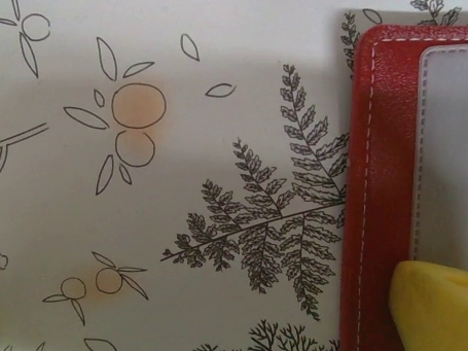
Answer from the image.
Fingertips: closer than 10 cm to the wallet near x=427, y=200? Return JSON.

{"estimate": true}

